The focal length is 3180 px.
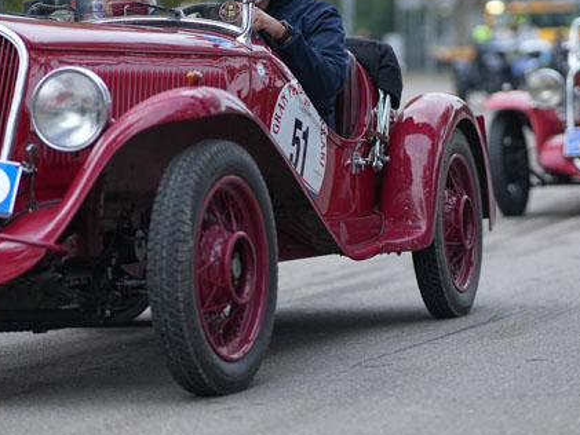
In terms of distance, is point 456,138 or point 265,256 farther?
point 456,138

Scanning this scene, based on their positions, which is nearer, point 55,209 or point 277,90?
point 55,209

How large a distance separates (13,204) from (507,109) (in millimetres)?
16987

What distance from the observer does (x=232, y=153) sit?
1091 centimetres

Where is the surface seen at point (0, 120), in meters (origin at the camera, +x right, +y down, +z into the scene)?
(-0.98, -0.33, 10.71)

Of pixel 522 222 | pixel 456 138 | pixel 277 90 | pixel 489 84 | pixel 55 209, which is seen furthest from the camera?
pixel 489 84

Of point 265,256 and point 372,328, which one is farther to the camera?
point 372,328

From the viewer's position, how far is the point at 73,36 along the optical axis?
11.1m

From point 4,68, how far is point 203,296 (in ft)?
3.38

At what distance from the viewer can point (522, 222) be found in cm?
2603

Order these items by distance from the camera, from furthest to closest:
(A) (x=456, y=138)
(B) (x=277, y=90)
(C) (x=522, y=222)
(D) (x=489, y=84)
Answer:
(D) (x=489, y=84), (C) (x=522, y=222), (A) (x=456, y=138), (B) (x=277, y=90)

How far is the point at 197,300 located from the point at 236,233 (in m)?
0.66

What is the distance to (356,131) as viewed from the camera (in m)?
14.3

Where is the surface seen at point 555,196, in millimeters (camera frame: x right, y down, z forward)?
(2581, -208, 30928)

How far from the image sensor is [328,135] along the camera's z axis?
13484 mm

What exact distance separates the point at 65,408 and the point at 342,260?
1071cm

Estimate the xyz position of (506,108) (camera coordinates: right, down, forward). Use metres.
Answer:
(1.84, -0.93, 27.11)

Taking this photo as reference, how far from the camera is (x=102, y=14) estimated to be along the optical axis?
1282 cm

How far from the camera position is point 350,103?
1442cm

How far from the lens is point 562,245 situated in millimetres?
22157

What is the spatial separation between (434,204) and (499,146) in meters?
11.7

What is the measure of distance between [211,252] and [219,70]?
1.24 m

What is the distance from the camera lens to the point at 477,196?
1594 centimetres
